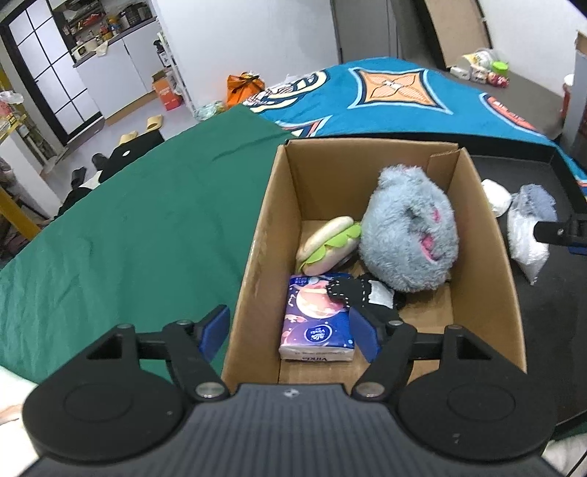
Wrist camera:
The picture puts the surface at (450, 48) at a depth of 0.509 m.
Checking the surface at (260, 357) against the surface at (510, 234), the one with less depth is the surface at (260, 357).
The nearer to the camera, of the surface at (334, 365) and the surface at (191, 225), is the surface at (334, 365).
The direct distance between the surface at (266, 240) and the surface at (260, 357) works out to 0.073 m.
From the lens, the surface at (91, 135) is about 2.041 m away.
